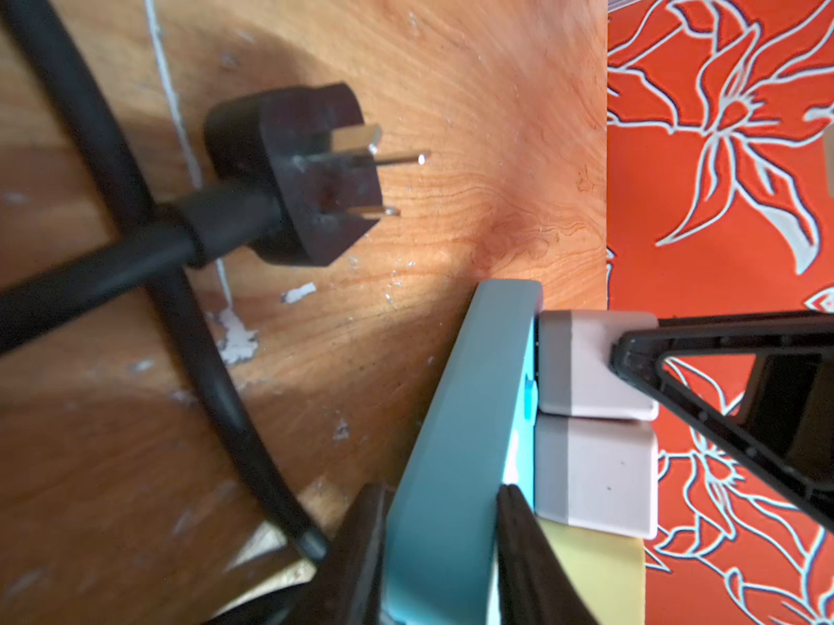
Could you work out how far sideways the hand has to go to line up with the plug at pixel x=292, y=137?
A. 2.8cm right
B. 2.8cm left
B. 2.8cm left
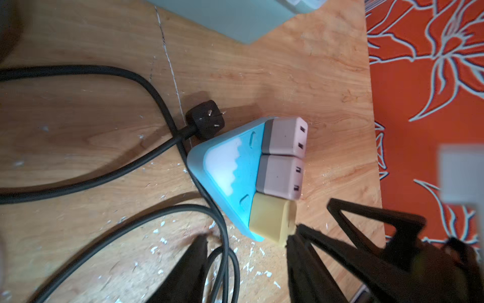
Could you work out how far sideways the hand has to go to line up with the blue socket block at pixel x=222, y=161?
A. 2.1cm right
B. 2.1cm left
B. 2.1cm left
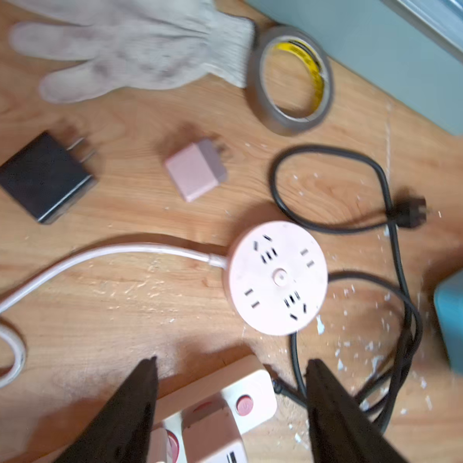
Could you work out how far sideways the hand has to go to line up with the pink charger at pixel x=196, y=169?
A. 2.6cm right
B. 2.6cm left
B. 2.6cm left
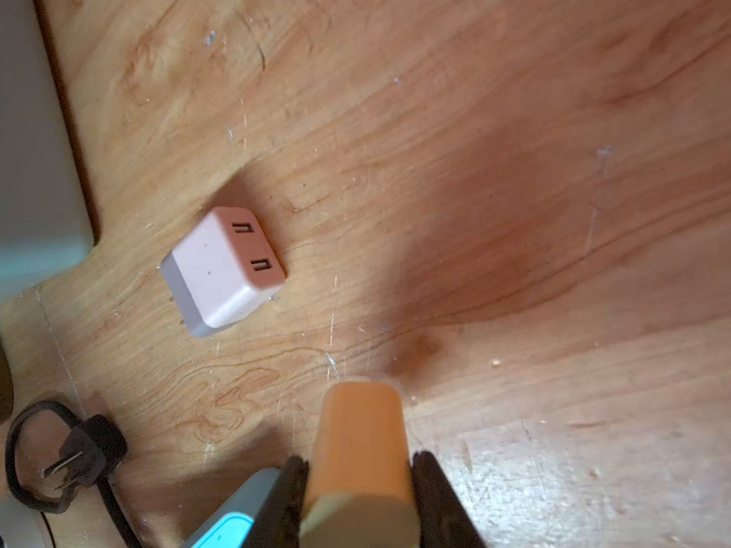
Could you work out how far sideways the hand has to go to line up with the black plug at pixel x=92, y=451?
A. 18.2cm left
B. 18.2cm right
A. 18.2cm left
